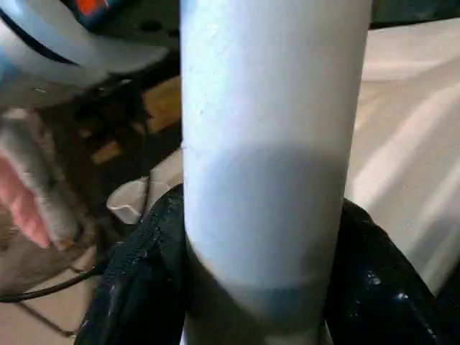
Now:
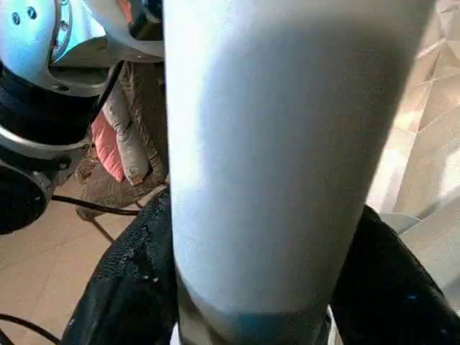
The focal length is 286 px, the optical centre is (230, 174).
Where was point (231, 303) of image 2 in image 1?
moved
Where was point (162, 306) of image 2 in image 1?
on the gripper
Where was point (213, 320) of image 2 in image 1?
moved
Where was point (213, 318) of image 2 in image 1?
moved
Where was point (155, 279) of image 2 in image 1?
on the gripper
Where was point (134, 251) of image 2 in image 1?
on the gripper
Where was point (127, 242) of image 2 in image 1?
on the gripper
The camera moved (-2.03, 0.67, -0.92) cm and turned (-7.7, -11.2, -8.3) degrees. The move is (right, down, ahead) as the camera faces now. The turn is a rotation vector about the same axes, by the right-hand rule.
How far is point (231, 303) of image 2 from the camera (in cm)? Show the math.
Match in image 1: it moved, so can't triangulate
Estimated depth: about 6.5 cm
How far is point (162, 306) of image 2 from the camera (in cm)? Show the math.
Match in image 1: it moves with the camera, so can't triangulate
Estimated depth: about 6.6 cm
